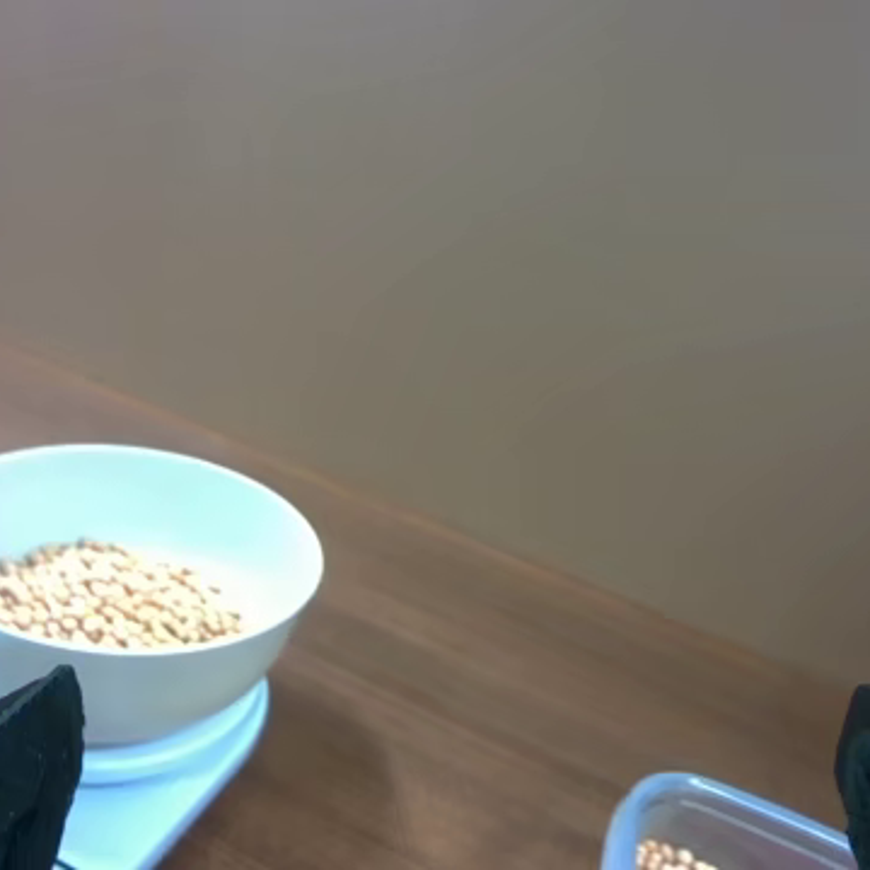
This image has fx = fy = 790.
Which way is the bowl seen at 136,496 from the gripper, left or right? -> left
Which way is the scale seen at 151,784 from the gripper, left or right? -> left
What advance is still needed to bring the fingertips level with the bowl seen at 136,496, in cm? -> 28.8 centimeters
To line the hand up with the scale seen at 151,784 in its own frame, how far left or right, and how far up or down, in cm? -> left by 12.9 centimeters / down by 19.2 centimeters
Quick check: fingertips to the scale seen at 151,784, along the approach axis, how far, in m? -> 0.157 meters
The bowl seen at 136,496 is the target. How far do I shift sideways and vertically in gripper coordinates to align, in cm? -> left by 17.4 centimeters / down by 13.0 centimeters
